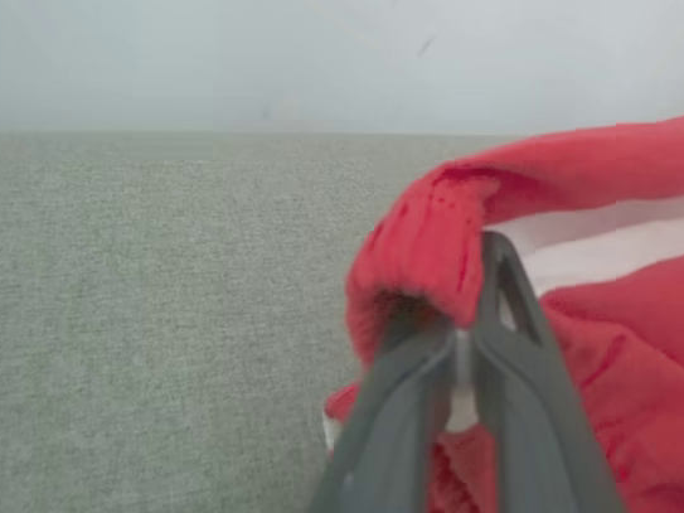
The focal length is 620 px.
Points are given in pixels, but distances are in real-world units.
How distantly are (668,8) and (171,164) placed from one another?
0.47 m

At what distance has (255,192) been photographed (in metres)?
0.28

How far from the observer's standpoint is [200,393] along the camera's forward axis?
19.1 cm

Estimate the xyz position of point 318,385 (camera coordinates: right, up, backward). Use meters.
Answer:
(-0.006, -0.041, -0.199)

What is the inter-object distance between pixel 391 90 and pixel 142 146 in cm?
24.8

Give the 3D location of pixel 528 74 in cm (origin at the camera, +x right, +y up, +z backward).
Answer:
(16.5, 16.1, -51.8)

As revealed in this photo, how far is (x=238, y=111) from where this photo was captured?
0.48m

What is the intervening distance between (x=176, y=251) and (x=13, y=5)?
267 millimetres

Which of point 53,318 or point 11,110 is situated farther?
point 11,110

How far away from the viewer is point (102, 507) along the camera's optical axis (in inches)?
6.41

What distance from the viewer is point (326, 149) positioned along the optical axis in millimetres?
328

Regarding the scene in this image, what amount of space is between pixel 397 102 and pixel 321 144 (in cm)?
19.8

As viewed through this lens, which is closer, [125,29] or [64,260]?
[64,260]

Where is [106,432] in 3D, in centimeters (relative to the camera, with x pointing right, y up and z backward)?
(-6.2, -4.7, -17.8)

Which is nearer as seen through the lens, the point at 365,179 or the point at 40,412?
the point at 40,412

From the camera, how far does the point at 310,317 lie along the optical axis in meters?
0.22

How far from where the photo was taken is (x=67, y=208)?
255 mm

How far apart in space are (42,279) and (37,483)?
0.08m

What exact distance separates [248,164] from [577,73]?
14.38 inches

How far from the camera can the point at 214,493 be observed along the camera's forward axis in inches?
6.61

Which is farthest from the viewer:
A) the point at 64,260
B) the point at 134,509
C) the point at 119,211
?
the point at 119,211

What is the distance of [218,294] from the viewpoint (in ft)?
0.74

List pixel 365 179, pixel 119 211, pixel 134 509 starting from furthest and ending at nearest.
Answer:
pixel 365 179, pixel 119 211, pixel 134 509
